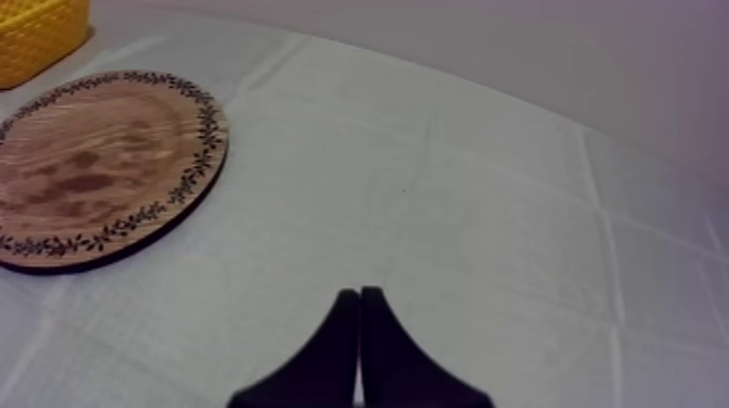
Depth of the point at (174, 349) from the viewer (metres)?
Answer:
Estimated at 0.241 metres.
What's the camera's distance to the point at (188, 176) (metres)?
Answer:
It's roughly 0.338 metres from the lens.
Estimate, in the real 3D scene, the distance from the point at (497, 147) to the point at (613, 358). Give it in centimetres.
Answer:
28.4 centimetres
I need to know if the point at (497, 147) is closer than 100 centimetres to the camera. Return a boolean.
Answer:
true
